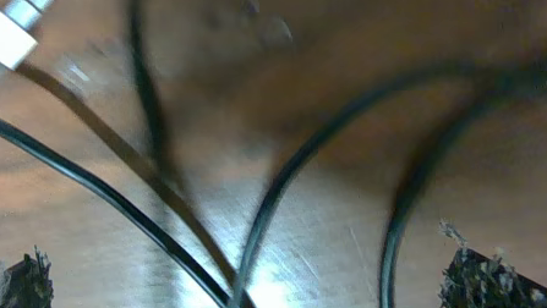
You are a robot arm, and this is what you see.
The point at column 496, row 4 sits 12.0 cm from the camera.
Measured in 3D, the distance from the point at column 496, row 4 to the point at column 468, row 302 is 8.6 cm.
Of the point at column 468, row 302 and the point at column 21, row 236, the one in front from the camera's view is the point at column 468, row 302.
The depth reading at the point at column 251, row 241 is 13.6 cm.
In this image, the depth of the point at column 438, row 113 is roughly 12.5 cm.
